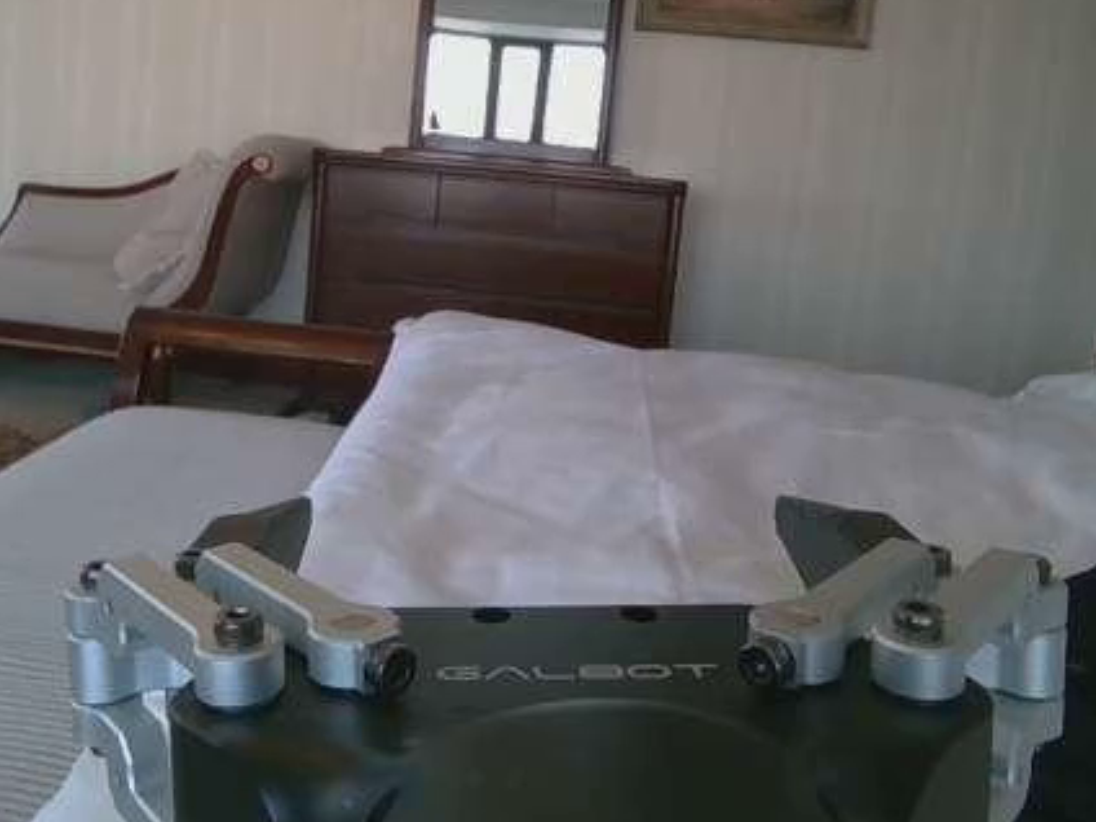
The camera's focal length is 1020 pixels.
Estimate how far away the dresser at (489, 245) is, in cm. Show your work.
Real size ≈ 109.6 cm
Opposite edges: (313, 234), (674, 258)
Size in the image = √((674 − 313)² + (258 − 234)²) = 362 px
Depth = focal length × real size / size in the image = 1020 × 109.6 / 362 = 308.8 cm
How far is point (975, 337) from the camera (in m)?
3.504
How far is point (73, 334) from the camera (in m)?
2.958
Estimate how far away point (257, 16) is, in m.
3.529
